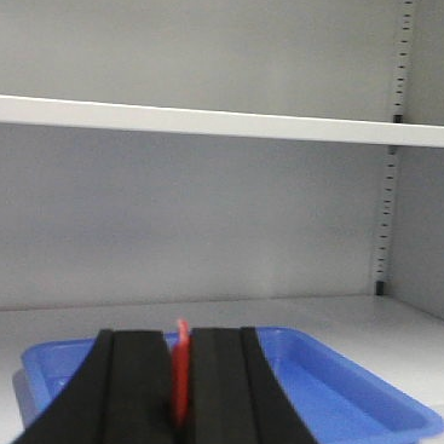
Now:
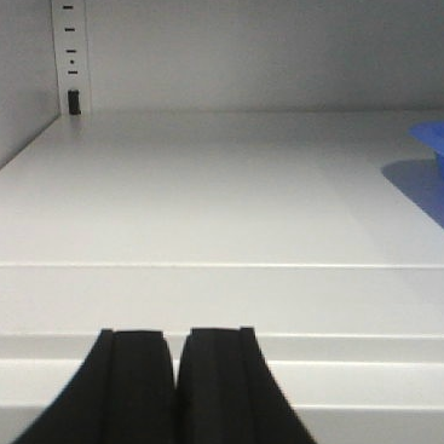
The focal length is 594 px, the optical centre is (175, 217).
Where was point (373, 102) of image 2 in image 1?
[40, 301]
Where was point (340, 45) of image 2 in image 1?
[13, 264]
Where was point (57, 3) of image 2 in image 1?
out of view
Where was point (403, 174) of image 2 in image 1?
[23, 378]
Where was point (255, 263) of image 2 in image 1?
out of view
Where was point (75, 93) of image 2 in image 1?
out of view
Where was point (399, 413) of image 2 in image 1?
out of view
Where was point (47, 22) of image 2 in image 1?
out of view
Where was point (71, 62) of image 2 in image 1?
out of view
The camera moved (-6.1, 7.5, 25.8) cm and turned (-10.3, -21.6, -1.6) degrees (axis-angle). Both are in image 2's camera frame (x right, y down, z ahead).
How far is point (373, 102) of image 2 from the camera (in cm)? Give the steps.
Match in image 1: (40, 301)
Lens distortion: small
With the camera's turn undone = (40, 301) rotated by (10.3, 21.6, 1.6) degrees = (267, 191)
Shift in x = 267 - 373 = -106 px
Pixels from centre = 267 - 175 = 92 px
Depth = (focal length · move right - pixels from centre · move ahead) / shift = (594 · (-6.1) - 92 · 25.8) / (-106) = (-3623.4 - 2373.6) / (-106) = -5997 / (-106) = 56.6 cm
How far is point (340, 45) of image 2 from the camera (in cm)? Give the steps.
Match in image 1: (13, 264)
Lens distortion: small
With the camera's turn undone = (13, 264) rotated by (10.3, 21.6, 1.6) degrees = (242, 155)
Shift in y = 155 - 45 = 110 px
Pixels from centre = 155 - 217 = -62 px
Depth = (focal length · move down - pixels from centre · move ahead) / shift = (594 · 7.5 - (-62) · 25.8) / 110 = (4455 - (-1599.6)) / 110 = 6054.6 / 110 = 55.0 cm
